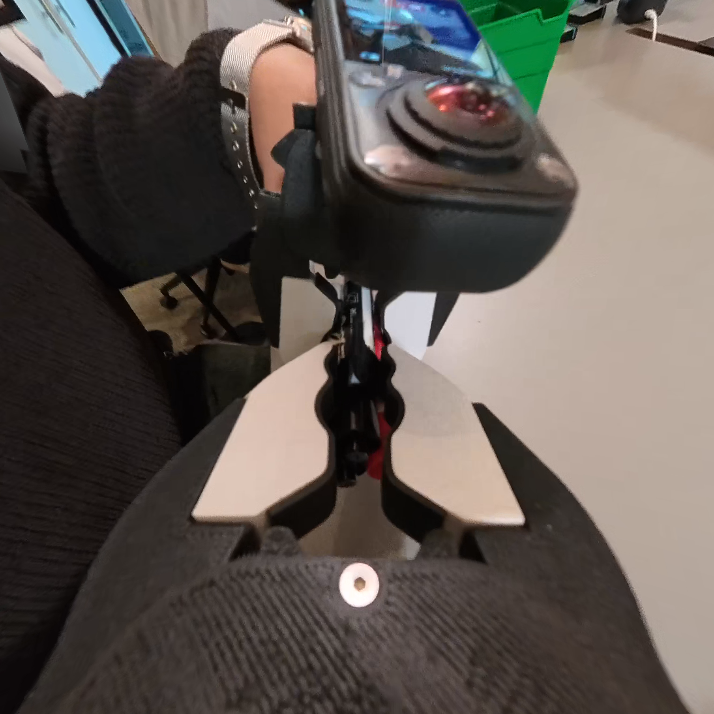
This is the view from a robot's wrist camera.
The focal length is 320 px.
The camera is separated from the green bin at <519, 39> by 13 in.
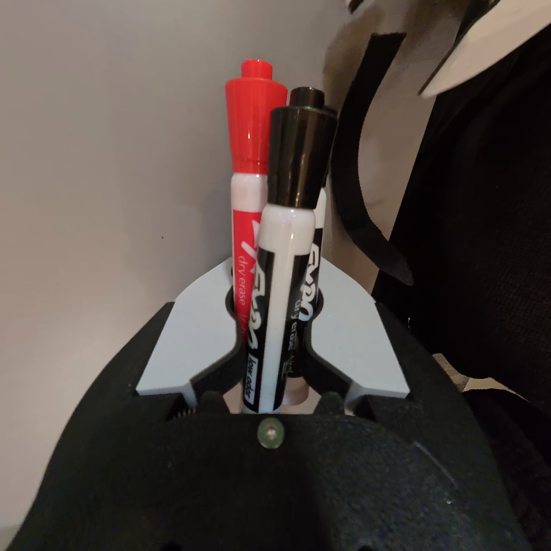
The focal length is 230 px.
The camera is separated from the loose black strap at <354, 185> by 6 in.
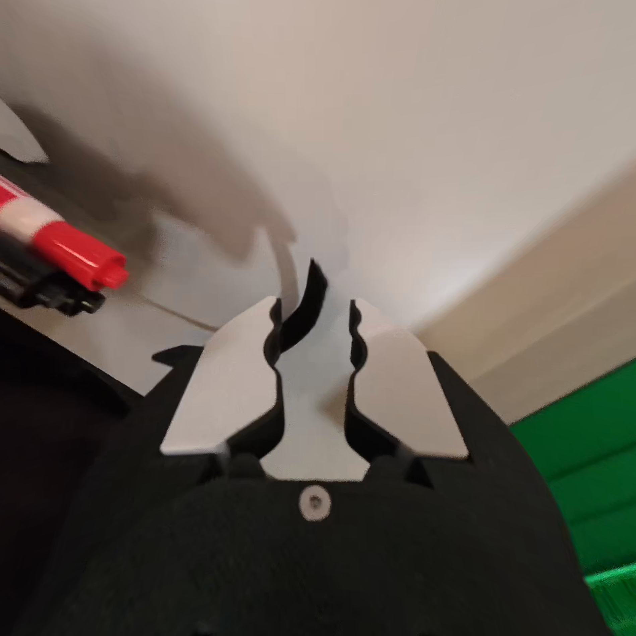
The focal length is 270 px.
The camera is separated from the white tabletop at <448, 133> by 5 in.
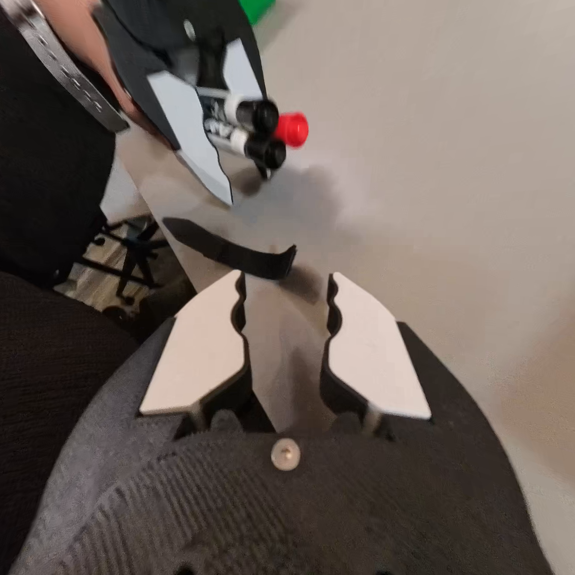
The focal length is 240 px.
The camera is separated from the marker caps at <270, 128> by 5 in.
